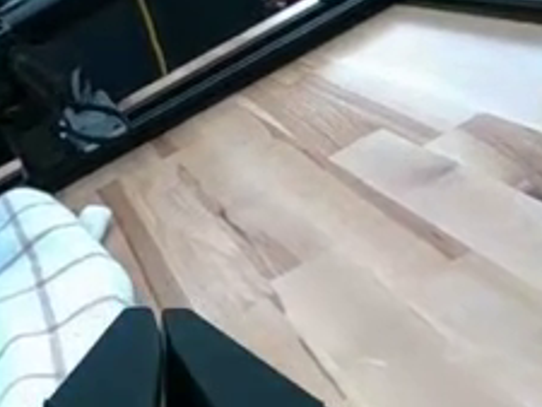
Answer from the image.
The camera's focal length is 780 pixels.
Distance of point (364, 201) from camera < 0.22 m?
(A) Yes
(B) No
B
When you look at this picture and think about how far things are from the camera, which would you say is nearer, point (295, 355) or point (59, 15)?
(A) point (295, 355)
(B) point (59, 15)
A
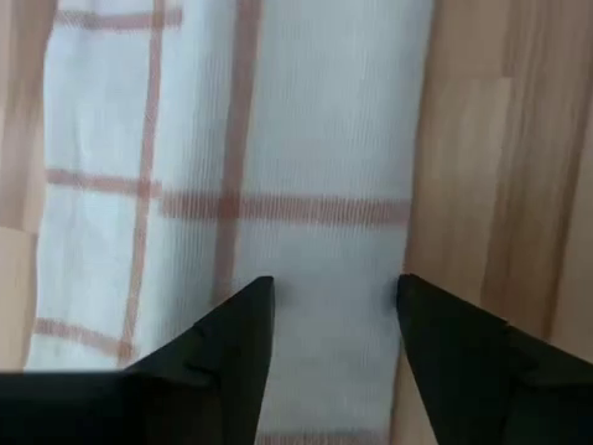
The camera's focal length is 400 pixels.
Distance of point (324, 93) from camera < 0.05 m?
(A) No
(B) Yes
A
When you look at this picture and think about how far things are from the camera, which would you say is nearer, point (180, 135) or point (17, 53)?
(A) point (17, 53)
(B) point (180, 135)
B
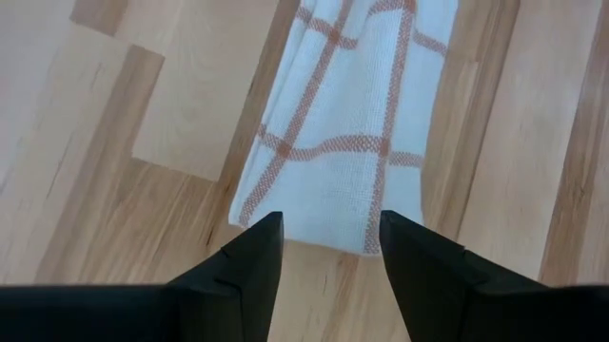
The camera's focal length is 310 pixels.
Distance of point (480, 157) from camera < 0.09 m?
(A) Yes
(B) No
B
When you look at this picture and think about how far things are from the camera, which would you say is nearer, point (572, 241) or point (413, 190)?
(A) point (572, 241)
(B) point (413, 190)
B
